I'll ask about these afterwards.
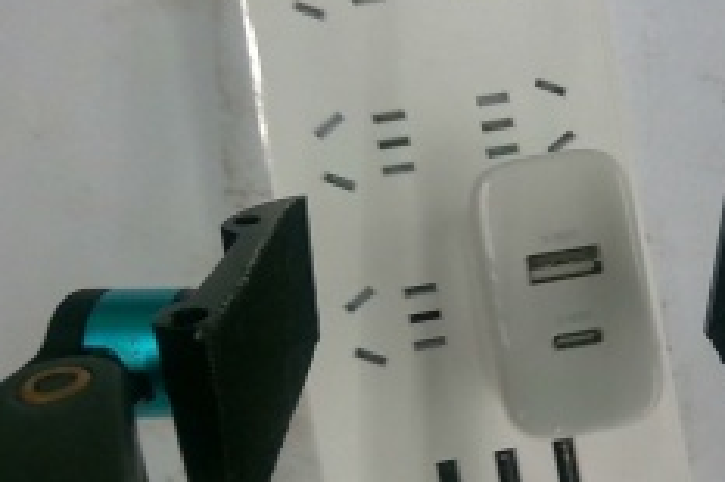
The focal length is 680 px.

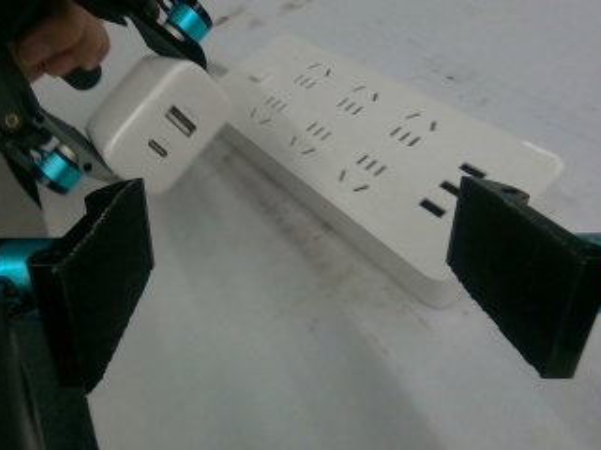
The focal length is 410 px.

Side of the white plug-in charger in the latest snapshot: left.
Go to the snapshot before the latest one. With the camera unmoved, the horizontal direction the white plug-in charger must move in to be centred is left.
